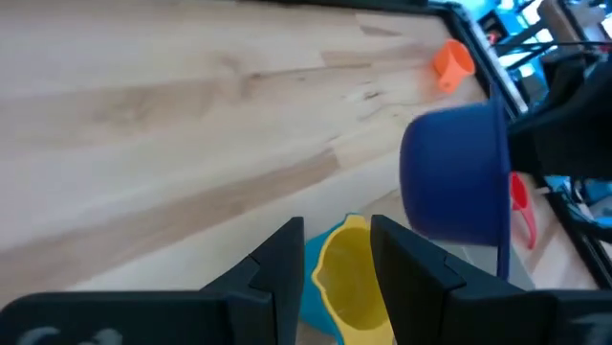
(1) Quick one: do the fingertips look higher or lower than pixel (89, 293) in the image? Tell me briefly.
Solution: The fingertips are higher in the image.
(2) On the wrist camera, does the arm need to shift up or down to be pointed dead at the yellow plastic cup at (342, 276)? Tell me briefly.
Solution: Down, as the camera sees it.
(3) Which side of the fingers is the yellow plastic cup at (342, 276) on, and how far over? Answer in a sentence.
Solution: My estimate is 0.8 in right.
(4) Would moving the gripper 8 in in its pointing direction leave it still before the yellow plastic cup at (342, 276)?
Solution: No.
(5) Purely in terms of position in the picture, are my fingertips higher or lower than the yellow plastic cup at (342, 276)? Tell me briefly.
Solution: The fingertips are higher in the picture.
